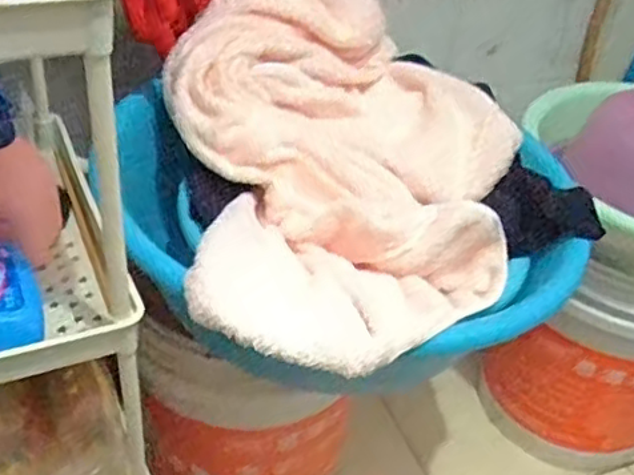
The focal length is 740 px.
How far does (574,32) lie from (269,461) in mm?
716

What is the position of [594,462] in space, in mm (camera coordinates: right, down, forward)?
(414, 336, 1114)

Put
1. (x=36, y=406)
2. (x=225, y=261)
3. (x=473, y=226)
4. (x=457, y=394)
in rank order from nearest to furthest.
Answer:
(x=225, y=261)
(x=473, y=226)
(x=36, y=406)
(x=457, y=394)

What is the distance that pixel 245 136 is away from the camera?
0.70 m

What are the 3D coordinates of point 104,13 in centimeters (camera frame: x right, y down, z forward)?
(-11.0, -11.5, 38.3)

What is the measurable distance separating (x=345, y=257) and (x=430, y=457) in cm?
58.3

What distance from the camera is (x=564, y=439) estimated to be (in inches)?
42.33

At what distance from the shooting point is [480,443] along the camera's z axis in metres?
1.13

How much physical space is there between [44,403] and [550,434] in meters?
0.72

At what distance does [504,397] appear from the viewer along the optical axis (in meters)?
1.10

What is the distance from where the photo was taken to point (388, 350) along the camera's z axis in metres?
0.51

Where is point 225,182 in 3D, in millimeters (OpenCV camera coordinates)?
(-86, -51, 696)

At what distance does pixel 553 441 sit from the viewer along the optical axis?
1098 millimetres

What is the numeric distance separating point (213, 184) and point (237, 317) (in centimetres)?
23.0

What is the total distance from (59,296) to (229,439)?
0.34 metres

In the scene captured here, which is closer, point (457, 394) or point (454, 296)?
point (454, 296)

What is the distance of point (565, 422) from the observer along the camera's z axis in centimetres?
104.4

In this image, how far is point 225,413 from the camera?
817mm

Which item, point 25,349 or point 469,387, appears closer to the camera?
point 25,349

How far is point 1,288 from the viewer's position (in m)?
0.50

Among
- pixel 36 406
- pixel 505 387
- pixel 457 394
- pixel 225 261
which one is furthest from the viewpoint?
pixel 457 394

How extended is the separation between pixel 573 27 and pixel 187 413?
0.74 meters

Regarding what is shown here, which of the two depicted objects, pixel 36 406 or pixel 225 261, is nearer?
pixel 225 261
